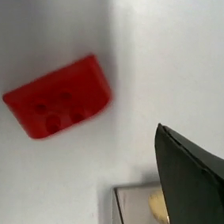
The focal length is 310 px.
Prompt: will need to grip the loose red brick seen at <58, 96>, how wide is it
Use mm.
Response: 35 millimetres

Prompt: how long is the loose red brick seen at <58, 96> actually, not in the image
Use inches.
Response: 2.3 inches

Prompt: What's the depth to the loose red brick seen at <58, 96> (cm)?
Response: 18.0 centimetres

